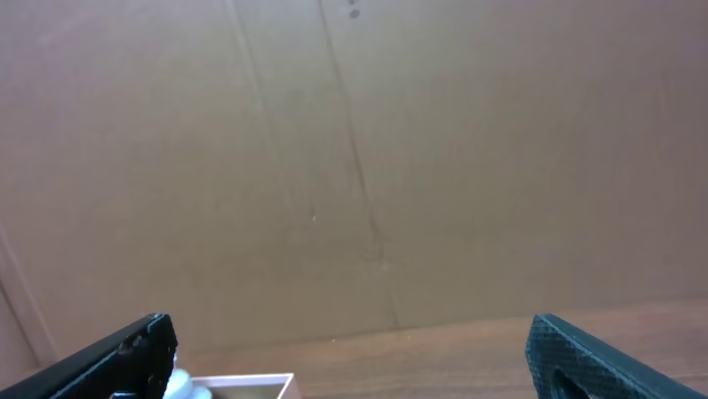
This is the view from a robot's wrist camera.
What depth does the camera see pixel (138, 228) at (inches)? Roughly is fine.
Roughly 28 inches from the viewpoint.
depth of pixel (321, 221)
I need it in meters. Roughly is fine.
It's 0.64 meters away.
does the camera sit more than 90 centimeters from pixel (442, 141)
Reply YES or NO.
NO.
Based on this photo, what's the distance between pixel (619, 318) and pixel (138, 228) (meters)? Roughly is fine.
Looks like 0.84 meters.
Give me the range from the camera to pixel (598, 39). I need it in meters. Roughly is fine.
Somewhere near 0.51 meters.
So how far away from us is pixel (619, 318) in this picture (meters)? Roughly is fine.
I'd say 0.55 meters.
